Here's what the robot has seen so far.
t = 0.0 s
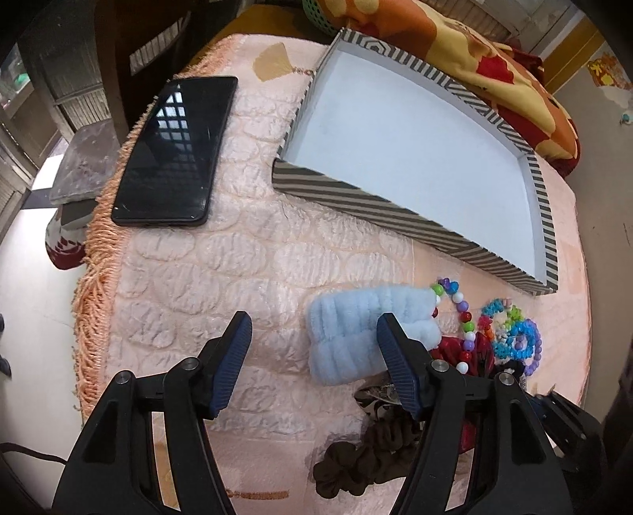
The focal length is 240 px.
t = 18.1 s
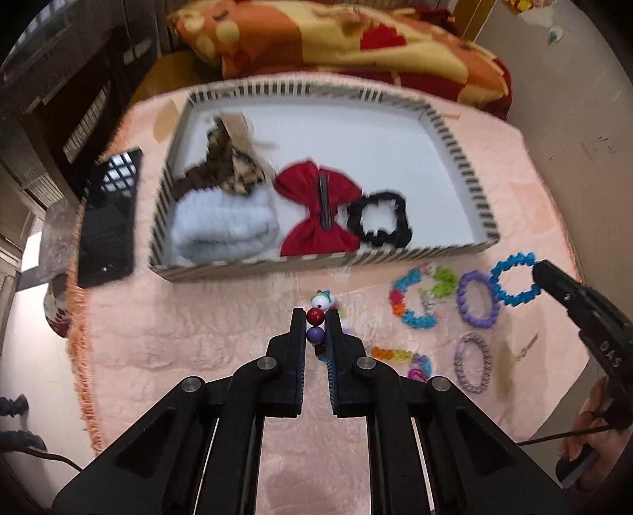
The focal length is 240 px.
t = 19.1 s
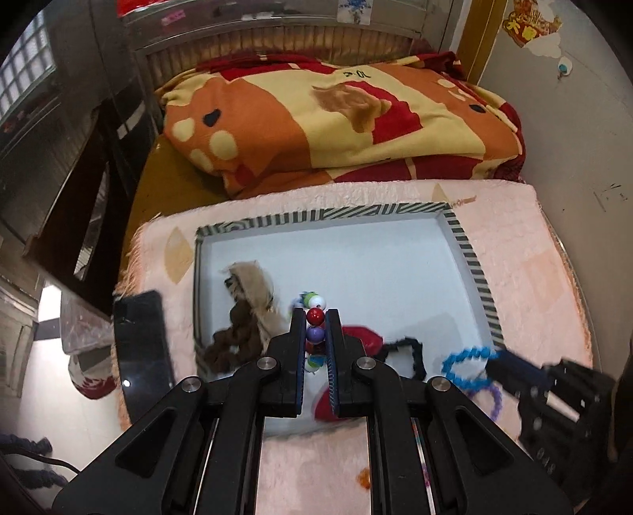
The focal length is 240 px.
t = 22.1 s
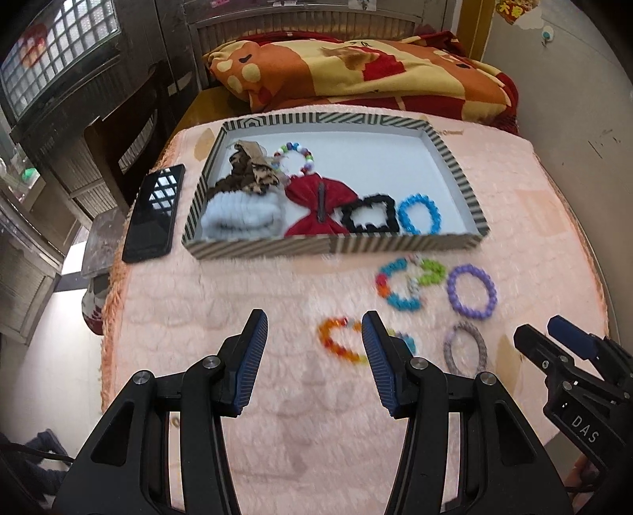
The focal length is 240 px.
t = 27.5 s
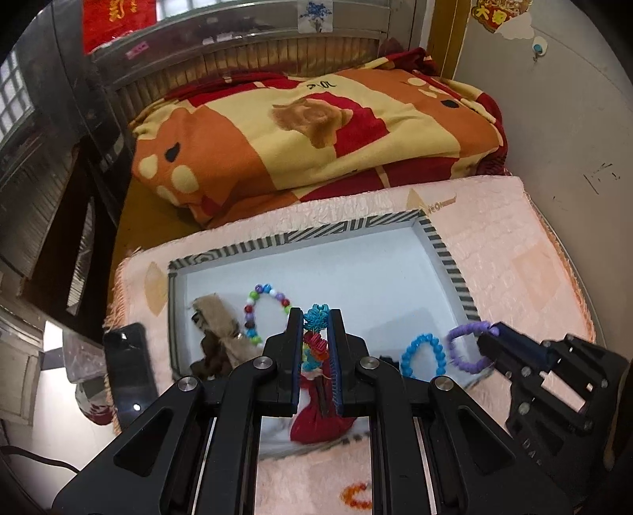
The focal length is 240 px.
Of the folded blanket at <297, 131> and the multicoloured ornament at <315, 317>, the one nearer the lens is the multicoloured ornament.
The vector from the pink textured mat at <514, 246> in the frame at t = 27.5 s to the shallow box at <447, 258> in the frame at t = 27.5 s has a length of nineteen centimetres.
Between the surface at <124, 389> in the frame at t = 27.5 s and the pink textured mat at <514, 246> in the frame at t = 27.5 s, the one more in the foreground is the surface at <124, 389> in the frame at t = 27.5 s.
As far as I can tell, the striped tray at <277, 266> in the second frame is seventeen centimetres from the camera.
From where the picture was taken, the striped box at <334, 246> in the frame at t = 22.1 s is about twenty-three centimetres away.
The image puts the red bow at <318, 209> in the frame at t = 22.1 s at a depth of twenty-five centimetres.
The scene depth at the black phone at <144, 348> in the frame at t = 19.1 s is twenty-one centimetres.
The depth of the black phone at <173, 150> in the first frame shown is fourteen centimetres.
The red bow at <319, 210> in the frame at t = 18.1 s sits twenty centimetres from the camera.
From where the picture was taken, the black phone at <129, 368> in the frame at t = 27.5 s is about twenty-one centimetres away.
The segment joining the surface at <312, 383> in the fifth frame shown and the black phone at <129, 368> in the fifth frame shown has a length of twenty-two centimetres.
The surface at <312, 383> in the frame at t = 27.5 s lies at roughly twenty-one centimetres from the camera.
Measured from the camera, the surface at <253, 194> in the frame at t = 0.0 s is sixteen centimetres away.
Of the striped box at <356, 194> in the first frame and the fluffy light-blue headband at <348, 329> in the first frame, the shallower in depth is the fluffy light-blue headband.
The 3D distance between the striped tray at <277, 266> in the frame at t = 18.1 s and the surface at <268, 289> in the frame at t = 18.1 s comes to three centimetres.
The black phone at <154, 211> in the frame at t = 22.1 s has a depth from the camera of twenty-seven centimetres.
